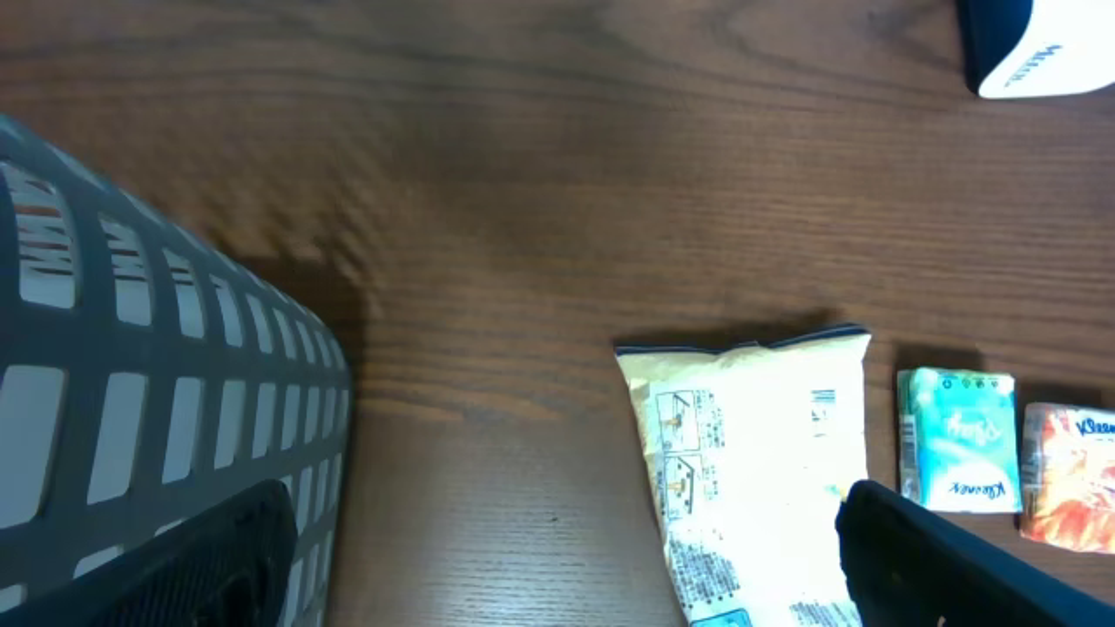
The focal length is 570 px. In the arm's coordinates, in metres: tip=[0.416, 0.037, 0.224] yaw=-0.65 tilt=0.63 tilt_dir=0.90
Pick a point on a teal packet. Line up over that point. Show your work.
Teal packet: pixel (959, 453)
Going straight down, the gripper lands at: (552, 442)
Offset right in the image ≈ 0.212 m
Offset up in the image ≈ -0.002 m
Image right, in the arm's axes = (cos(yaw), sin(yaw)) = (cos(-0.65), sin(-0.65)) = (0.796, -0.605)
Image up, in the arm's axes = (-sin(yaw), cos(yaw)) = (0.605, 0.796)
Move = offset right · image right + offset up · image up = 0.212 · (0.796, -0.605) + (-0.002) · (0.605, 0.796) = (0.168, -0.130) m
Goal = tip + move = (0.416, 0.037) + (0.168, -0.130) = (0.584, -0.093) m
Distance to move = √(0.168² + (-0.130)²) = 0.212 m
Lined up to begin with (within 0.02 m)? 0.212 ≥ 0.02, so no
